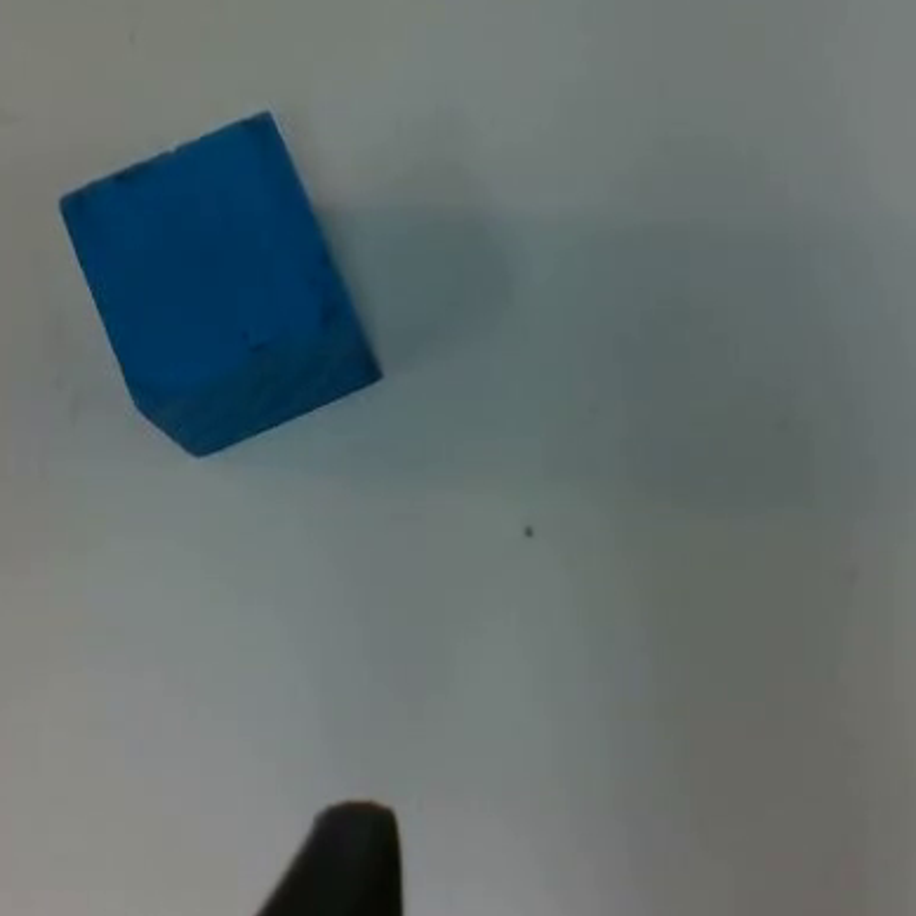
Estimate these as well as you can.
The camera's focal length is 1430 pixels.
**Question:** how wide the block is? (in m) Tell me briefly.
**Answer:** Something like 0.049 m.

